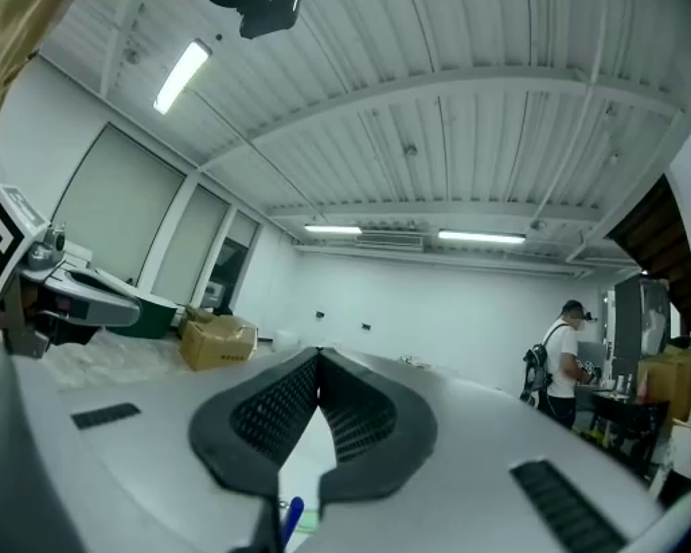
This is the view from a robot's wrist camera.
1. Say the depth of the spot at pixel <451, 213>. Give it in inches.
94.3 inches.
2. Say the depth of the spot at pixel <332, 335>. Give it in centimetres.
427.2 centimetres.
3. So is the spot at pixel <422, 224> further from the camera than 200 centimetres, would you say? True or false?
True.
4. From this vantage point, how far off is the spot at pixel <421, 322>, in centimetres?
361.9 centimetres.
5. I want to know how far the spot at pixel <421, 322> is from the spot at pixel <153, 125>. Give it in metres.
5.434 metres.
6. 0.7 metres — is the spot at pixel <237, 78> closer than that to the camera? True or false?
False.
